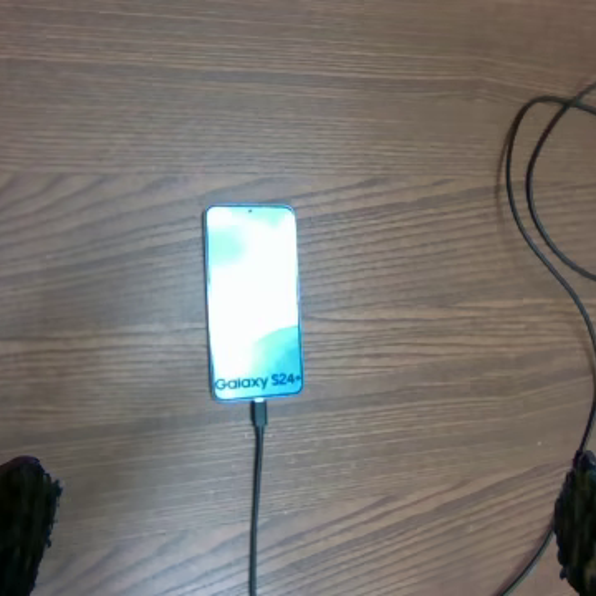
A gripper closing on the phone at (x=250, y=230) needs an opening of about 8 centimetres.
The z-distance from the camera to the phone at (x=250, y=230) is 45 centimetres.
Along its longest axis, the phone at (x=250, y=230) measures 16 centimetres.
